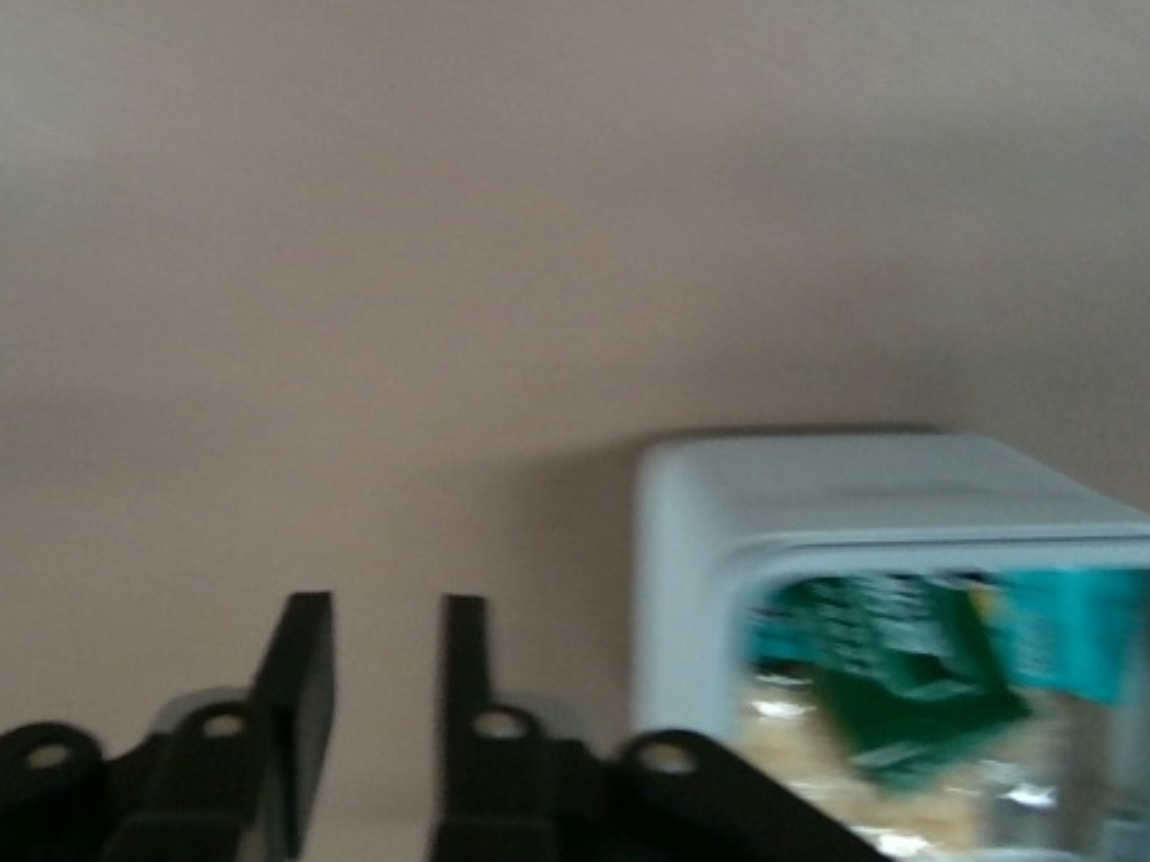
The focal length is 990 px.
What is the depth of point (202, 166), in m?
0.37
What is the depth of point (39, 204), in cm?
37.0
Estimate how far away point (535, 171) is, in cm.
36.7
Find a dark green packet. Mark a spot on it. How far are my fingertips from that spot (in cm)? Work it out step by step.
Where the fingertips would meet: at (383, 696), depth ≈ 16.4 cm
Dark green packet: at (914, 692), depth ≈ 28.6 cm
Ahead = object depth − fingertip depth = 28.6 − 16.4 = 12.2 cm
Right of the fingertips ≈ 14.8 cm
Down from the fingertips ≈ 4.6 cm
Straight-line distance = √(ahead² + right² + down²) = √(12.2² + 14.8² + 4.6²) = 19.7 cm
